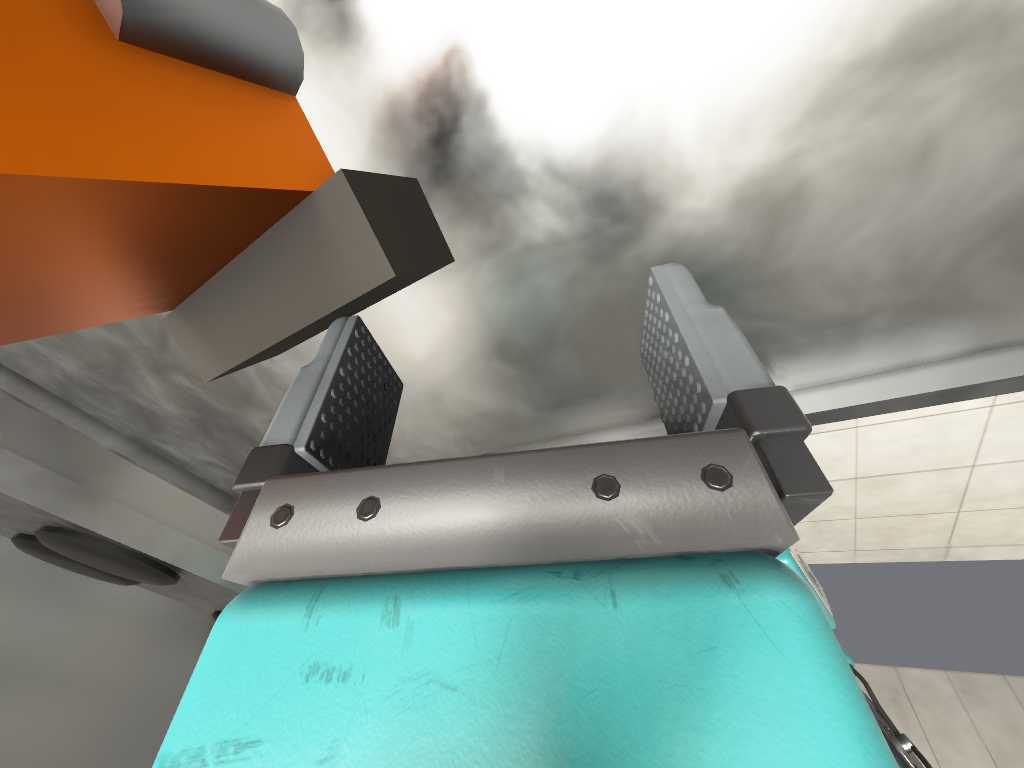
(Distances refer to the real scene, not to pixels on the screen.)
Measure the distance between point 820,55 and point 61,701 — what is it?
6.423ft

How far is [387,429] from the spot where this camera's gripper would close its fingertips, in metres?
0.056

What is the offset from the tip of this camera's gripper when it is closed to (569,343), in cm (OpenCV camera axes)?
(3.9, -0.8, 10.3)

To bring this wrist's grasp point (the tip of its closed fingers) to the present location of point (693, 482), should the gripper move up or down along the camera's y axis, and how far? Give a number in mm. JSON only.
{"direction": "down", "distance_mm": 34}

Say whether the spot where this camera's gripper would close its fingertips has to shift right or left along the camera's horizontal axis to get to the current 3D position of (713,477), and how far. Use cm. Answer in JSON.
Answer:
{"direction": "right", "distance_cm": 3.4}

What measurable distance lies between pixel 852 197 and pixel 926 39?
0.049 metres

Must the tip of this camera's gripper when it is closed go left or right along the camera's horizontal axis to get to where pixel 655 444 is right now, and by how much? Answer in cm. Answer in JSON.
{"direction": "right", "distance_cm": 2.7}

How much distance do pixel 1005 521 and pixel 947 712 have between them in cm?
238.4

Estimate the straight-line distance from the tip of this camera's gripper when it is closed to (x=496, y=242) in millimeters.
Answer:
89

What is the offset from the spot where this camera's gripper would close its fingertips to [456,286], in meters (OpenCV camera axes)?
(-0.032, -0.041, 0.089)

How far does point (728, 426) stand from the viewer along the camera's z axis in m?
0.077

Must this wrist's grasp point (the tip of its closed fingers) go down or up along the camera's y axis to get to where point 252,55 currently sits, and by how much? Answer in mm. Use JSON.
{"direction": "up", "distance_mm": 49}

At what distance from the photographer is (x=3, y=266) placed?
0.202ft

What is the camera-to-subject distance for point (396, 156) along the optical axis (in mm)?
176

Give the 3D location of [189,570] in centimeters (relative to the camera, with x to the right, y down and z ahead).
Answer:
(-75.6, 43.7, 85.0)

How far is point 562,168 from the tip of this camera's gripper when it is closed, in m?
0.092

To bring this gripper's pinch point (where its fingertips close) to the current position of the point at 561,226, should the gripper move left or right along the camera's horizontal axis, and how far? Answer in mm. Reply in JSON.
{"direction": "right", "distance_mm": 27}

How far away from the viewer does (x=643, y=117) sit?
5.86 inches

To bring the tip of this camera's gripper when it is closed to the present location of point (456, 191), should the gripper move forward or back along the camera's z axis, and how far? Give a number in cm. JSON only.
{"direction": "forward", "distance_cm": 5.2}

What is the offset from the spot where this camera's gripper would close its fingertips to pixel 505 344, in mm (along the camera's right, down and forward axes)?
(-3, -9, 113)
